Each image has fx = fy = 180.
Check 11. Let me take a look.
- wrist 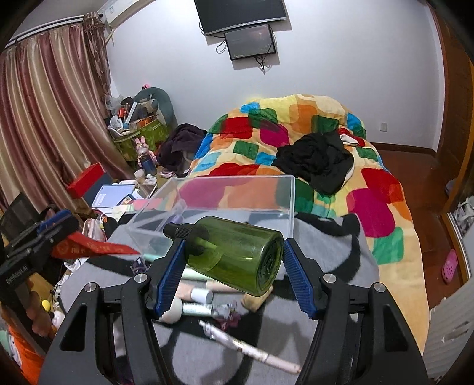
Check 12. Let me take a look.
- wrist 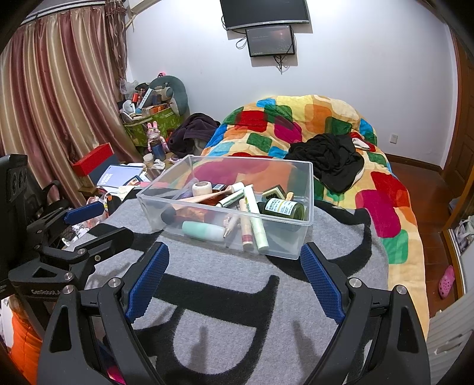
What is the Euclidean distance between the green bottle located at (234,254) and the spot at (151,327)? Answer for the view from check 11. 2.2 inches
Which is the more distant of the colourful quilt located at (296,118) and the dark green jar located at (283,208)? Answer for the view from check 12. The farther one is the colourful quilt.
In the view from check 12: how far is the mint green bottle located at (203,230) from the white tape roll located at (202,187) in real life About 4.3 inches.
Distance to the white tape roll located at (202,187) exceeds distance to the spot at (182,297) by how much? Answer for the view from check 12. Around 5.7 inches deeper.
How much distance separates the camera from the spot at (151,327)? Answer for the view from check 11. Close to 1.9 inches.
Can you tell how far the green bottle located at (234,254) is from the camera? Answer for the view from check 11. 3.6 inches, roughly.
